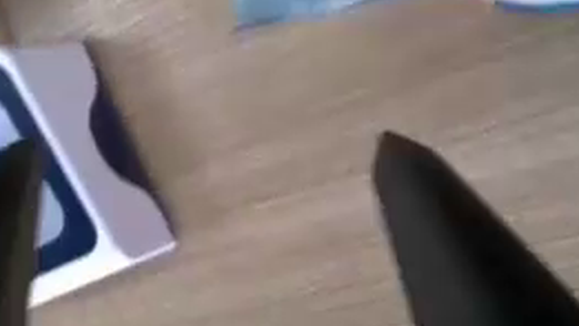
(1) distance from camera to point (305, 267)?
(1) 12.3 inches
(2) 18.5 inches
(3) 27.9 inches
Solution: 1
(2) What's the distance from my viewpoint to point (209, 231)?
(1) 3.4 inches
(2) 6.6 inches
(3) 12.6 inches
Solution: 3
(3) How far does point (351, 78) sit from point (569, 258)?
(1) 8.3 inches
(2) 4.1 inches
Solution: 2
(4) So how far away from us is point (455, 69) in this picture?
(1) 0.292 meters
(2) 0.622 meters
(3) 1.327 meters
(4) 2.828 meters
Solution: 1
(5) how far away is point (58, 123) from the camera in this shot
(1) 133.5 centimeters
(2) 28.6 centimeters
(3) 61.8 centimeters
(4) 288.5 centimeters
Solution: 2
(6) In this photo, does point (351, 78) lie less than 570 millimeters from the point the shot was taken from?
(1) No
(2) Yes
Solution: 2
